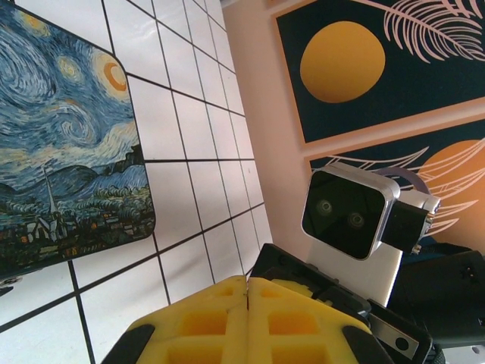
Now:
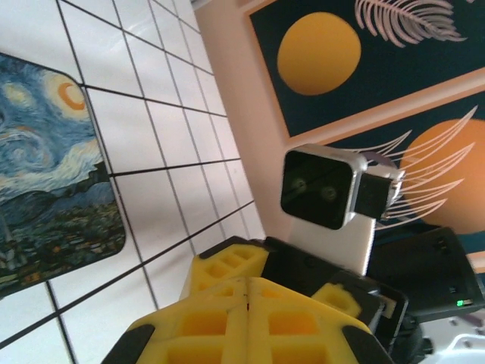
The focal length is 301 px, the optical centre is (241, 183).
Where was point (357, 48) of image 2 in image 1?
[381, 60]
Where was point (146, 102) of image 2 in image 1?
[172, 93]
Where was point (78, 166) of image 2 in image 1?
[117, 146]
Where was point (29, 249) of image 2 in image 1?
[70, 223]
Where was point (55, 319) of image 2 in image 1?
[75, 298]
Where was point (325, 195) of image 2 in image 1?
moved
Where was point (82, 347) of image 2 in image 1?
[97, 330]
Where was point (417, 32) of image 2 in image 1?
[445, 49]
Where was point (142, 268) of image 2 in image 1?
[158, 257]
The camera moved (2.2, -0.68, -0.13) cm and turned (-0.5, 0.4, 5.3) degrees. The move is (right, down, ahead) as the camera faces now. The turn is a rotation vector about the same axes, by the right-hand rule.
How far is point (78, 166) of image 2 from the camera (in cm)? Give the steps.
In image 1: (117, 146)
Lens distortion: small
With the camera's turn undone = (117, 146) rotated by (0.5, -0.4, -5.3) degrees = (111, 155)
Shift in x = 111 - 78 = 33 px
Pixels from centre = 111 - 241 = -130 px
Depth = (focal length × move right - pixels from centre × move ahead) / shift = (301 × 2.2 - (-130) × (-0.13)) / 33 = (662.2 - 16.9) / 33 = 645.3 / 33 = 19.6 cm
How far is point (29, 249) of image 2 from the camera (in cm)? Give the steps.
In image 1: (70, 223)
Lens distortion: small
With the camera's turn undone = (70, 223) rotated by (0.5, -0.4, -5.3) degrees = (72, 236)
Shift in x = 72 - 29 = 43 px
Pixels from centre = 72 - 241 = -169 px
Depth = (focal length × move right - pixels from centre × move ahead) / shift = (301 × 2.2 - (-169) × (-0.13)) / 43 = (662.2 - 21.97) / 43 = 640.23 / 43 = 14.9 cm
